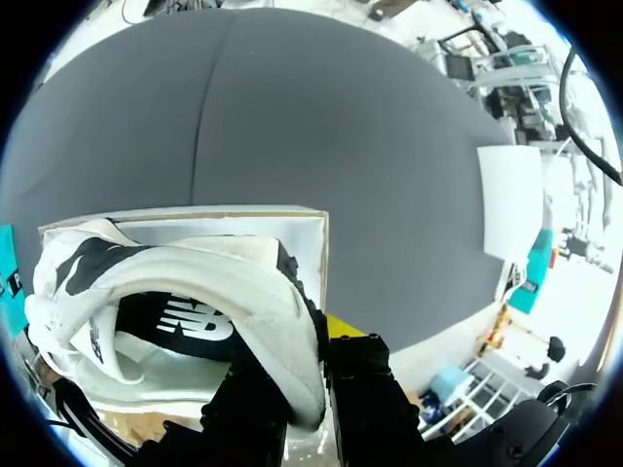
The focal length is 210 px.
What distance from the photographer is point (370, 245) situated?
0.31m

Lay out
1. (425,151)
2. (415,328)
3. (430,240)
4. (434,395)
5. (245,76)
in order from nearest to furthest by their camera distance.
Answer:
(245,76) → (425,151) → (430,240) → (415,328) → (434,395)

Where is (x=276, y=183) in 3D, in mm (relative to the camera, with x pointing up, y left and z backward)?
(71, 45, -254)

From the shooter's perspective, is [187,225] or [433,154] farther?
[433,154]

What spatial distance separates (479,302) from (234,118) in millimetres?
839

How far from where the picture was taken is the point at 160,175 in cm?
20.3

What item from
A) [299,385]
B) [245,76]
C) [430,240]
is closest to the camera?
[299,385]

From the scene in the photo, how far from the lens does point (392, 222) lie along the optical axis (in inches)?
12.60

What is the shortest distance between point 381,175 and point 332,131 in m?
0.10

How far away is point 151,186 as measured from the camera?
0.20 m

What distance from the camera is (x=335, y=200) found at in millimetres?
282

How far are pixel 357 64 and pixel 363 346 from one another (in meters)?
0.38

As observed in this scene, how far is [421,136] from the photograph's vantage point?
0.31m

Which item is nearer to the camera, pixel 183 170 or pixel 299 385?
pixel 299 385

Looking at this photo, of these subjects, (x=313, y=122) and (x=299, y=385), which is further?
(x=313, y=122)

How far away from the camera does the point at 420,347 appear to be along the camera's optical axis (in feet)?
5.80

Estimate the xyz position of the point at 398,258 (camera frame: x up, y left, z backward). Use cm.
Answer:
(-3.4, -15.2, -33.9)

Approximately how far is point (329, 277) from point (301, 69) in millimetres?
319

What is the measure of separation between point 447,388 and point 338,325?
3263mm

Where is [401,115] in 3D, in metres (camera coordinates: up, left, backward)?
(0.216, -0.156, -0.288)

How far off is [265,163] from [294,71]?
0.15 meters

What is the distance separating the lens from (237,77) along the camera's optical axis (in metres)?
0.20

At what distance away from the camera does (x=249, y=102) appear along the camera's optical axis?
219mm
